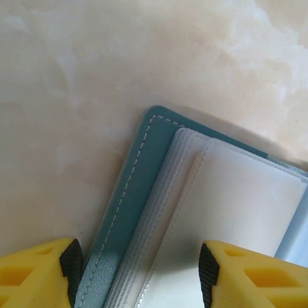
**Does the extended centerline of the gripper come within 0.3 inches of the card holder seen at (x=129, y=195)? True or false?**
False.

